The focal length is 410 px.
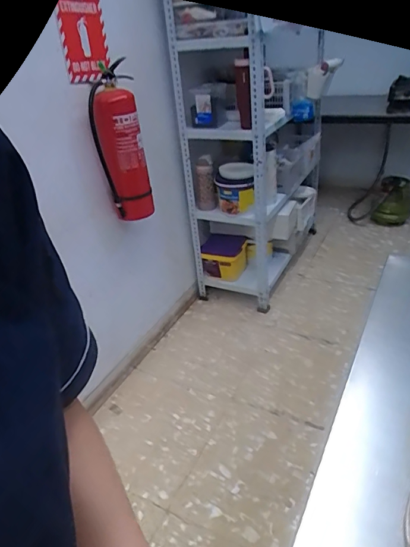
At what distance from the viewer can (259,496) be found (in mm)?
1331

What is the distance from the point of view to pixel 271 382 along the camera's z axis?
1715mm

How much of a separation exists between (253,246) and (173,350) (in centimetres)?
62.7

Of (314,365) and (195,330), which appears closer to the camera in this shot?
(314,365)

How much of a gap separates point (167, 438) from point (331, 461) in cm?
101.3

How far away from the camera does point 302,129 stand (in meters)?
2.449

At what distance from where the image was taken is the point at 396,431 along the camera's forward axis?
0.664m

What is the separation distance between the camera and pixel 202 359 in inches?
72.42

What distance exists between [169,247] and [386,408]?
1455 millimetres

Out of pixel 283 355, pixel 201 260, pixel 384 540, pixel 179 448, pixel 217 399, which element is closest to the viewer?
pixel 384 540

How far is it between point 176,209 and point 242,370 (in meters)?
0.804

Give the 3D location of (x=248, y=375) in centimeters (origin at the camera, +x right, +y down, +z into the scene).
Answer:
(18.5, 43.1, 175.0)

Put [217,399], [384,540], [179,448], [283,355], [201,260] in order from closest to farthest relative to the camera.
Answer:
[384,540] < [179,448] < [217,399] < [283,355] < [201,260]

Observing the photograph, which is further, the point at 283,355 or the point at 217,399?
the point at 283,355

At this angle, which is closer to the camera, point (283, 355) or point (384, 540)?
point (384, 540)

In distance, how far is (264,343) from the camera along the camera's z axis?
1.898 metres

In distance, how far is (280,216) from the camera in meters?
2.103

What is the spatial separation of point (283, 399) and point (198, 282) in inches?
30.64

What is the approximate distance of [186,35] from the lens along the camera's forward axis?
63.40 inches

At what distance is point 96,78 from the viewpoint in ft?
4.472

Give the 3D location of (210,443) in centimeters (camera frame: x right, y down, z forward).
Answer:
(1.8, 62.1, 151.1)

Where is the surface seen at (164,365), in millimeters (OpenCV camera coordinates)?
(-182, 410, 1851)

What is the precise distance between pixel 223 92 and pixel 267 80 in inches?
8.52
